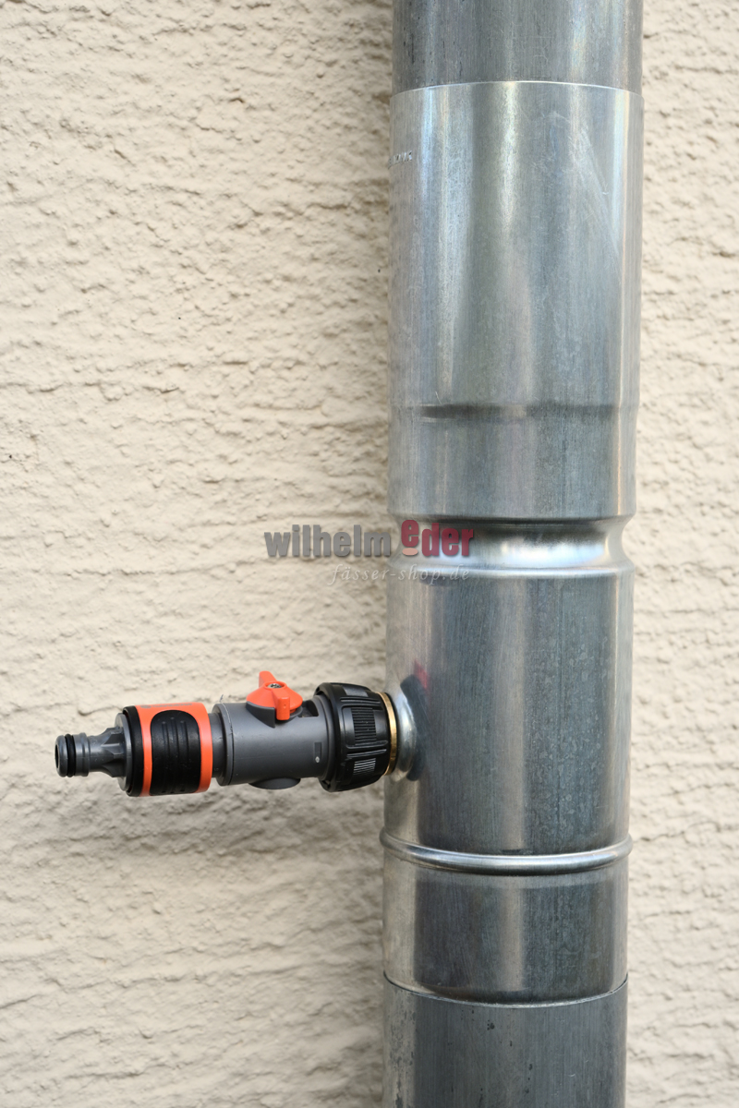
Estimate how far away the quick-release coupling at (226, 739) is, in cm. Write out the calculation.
Edges: (55, 741), (398, 730)
Real size ≈ 13.5 cm
Apparent size = sqrt((398 - 55)^2 + (741 - 730)^2) = 343 px
Focal length ≈ 1940 px
Distance from the camera = focal length * real size / apparent size = 1940 * 13.5 / 343 = 76.4 cm
